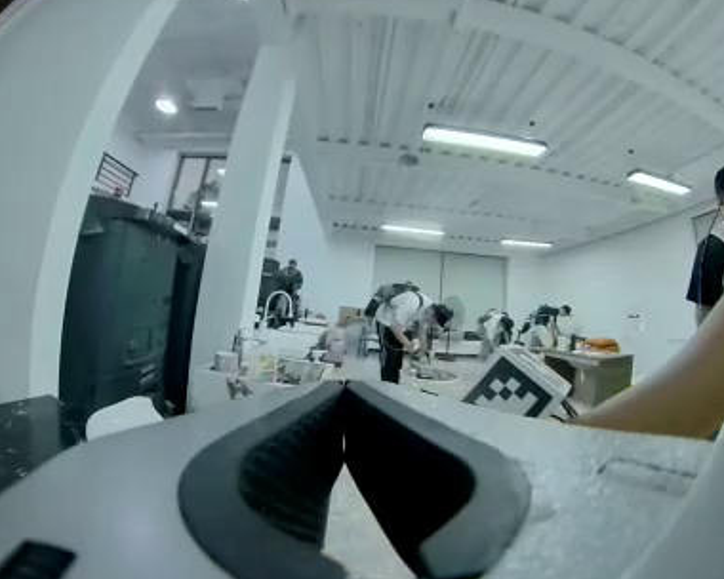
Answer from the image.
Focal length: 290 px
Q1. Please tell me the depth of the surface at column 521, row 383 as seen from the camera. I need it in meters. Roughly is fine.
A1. 0.2 m

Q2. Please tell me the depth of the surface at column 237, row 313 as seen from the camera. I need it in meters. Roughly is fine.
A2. 1.3 m

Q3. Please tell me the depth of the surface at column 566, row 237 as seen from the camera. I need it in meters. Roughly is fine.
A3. 4.3 m

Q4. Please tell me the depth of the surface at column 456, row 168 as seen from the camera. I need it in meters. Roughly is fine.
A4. 3.3 m

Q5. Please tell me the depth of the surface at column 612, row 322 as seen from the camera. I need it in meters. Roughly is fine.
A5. 4.3 m

